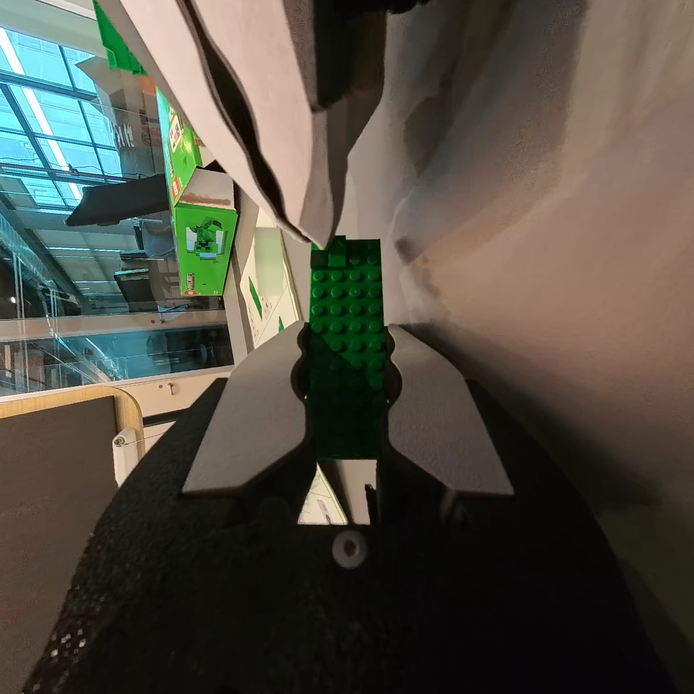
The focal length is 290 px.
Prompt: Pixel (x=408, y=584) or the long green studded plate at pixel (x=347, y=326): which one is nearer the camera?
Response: pixel (x=408, y=584)

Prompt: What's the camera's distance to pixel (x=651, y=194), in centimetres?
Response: 6.4

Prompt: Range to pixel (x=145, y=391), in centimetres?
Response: 330.3

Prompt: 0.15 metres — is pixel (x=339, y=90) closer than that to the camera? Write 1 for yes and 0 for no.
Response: 1

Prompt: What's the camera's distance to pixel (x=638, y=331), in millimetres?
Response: 69

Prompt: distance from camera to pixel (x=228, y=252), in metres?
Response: 0.465

